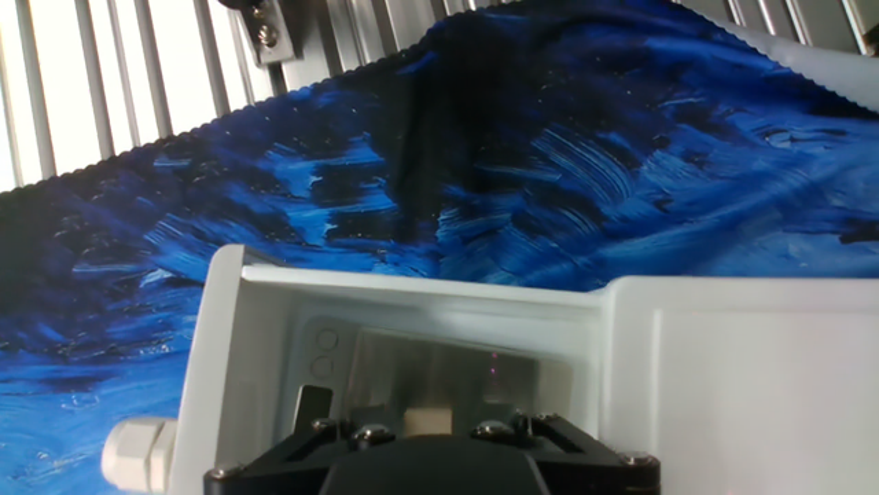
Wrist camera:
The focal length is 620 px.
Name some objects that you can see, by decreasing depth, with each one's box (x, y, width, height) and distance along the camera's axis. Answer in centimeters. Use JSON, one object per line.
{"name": "blue patterned cloth", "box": [0, 0, 879, 494], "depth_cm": 41.2}
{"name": "white plastic box", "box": [170, 246, 709, 249], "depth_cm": 19.9}

